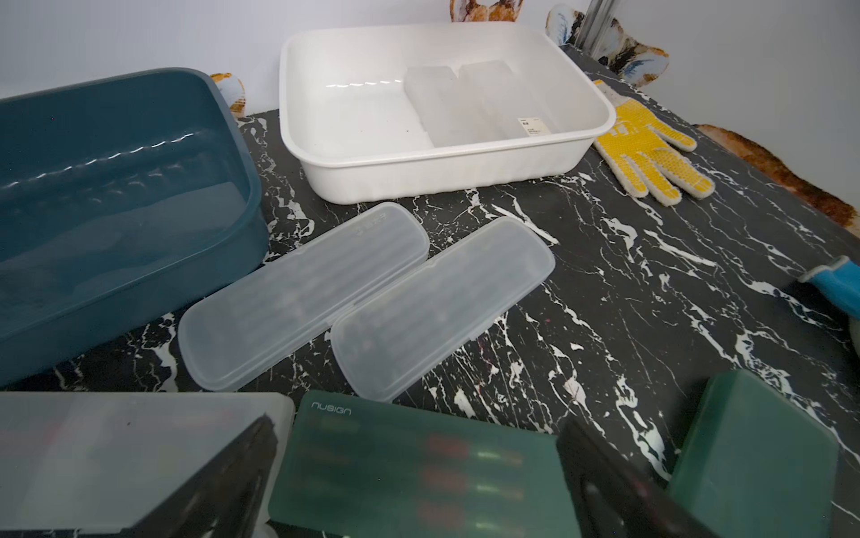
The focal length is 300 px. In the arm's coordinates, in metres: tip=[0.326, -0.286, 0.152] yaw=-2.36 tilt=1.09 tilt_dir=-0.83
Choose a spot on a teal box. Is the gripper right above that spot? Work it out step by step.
Teal box: pixel (116, 298)
Where the gripper would land: (404, 461)
Offset right in the image: about -0.194 m
Offset up in the image: about 0.083 m
Image right, in the arm's axes = (cos(yaw), sin(yaw)) = (cos(-2.36), sin(-2.36)) = (-0.710, -0.704)
Image up, in the arm's axes = (-sin(yaw), cos(yaw)) = (0.704, -0.710)
Move = offset right * image right + offset up * image up = -0.194 * (-0.710, -0.704) + 0.083 * (0.704, -0.710) = (0.196, 0.078) m
New position = tip + move = (0.326, -0.286) + (0.196, 0.078) = (0.522, -0.208) m
Distance to move = sqrt(0.196^2 + 0.078^2) = 0.211 m
Lined up (within 0.02 m)? 0.211 >= 0.02, so no
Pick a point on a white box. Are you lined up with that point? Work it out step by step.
White box: pixel (442, 172)
Where the gripper would land: (404, 461)
Offset right in the image: about 0.029 m
Offset up in the image: about 0.225 m
Image right, in the arm's axes = (cos(yaw), sin(yaw)) = (cos(-2.36), sin(-2.36)) = (-0.710, -0.704)
Image up, in the arm's axes = (-sin(yaw), cos(yaw)) = (0.704, -0.710)
Move = offset right * image right + offset up * image up = 0.029 * (-0.710, -0.704) + 0.225 * (0.704, -0.710) = (0.138, -0.180) m
New position = tip + move = (0.326, -0.286) + (0.138, -0.180) = (0.464, -0.466) m
Distance to move = sqrt(0.138^2 + (-0.180)^2) = 0.227 m
Lined up (within 0.02 m)? 0.227 >= 0.02, so no
